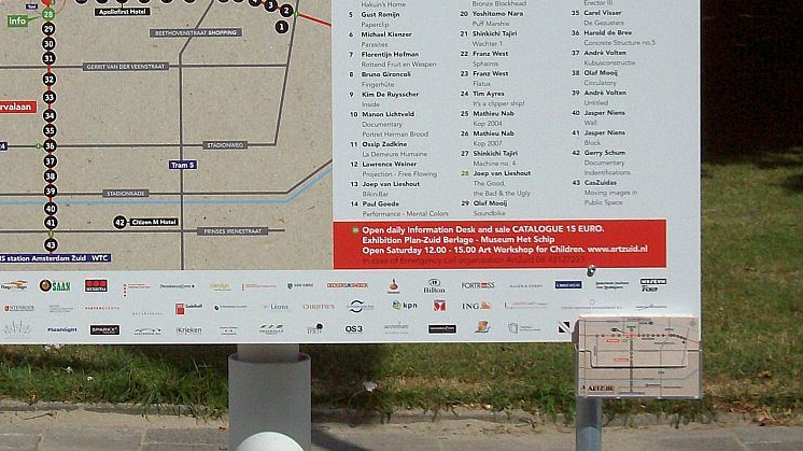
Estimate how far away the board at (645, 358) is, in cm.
590.0
